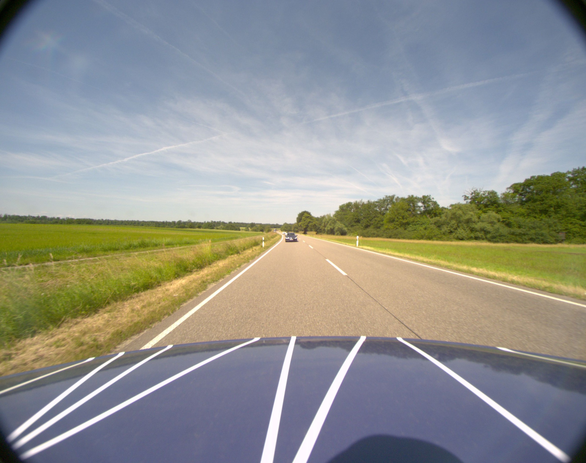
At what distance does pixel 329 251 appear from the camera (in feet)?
53.2

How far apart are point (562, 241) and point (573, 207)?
10.6 metres

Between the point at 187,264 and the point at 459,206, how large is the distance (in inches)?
3475

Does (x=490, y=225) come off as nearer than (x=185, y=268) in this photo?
No

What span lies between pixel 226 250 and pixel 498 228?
3184 inches

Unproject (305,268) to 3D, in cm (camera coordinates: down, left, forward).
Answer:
(157, -54, 944)

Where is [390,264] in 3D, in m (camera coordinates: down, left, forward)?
(1.49, -4.76, 10.13)

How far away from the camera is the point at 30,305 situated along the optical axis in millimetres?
3887

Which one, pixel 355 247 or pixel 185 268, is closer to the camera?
pixel 185 268

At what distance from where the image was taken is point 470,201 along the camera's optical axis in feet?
254

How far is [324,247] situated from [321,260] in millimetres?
9159

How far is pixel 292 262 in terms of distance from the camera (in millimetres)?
11320

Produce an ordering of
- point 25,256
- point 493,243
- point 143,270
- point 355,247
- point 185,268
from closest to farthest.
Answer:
point 143,270 < point 185,268 < point 25,256 < point 355,247 < point 493,243

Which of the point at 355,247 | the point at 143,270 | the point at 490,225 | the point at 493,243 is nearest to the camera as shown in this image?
the point at 143,270

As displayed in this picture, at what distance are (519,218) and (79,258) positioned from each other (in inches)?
4116

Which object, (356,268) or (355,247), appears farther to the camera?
(355,247)

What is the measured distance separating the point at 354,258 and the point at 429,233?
7414 centimetres

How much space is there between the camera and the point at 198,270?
9535 millimetres

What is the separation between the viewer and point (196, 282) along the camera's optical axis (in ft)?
23.3

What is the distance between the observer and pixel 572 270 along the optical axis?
42.3ft

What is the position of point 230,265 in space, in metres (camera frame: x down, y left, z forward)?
(1.64, 3.33, 10.78)

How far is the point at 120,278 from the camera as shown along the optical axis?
6109 millimetres

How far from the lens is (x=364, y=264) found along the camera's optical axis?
10059 mm
